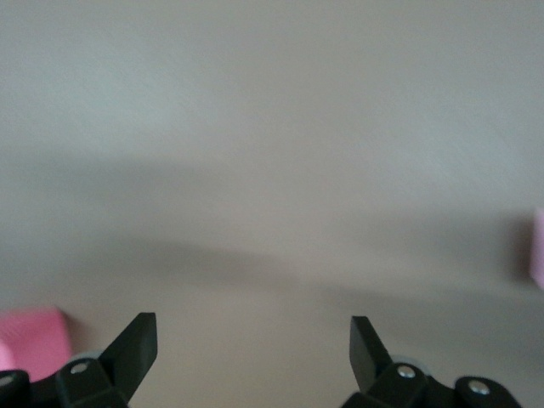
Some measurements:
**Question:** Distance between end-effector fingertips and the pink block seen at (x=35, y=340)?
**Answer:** 223 mm.

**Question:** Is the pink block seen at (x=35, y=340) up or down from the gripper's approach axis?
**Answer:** Down.

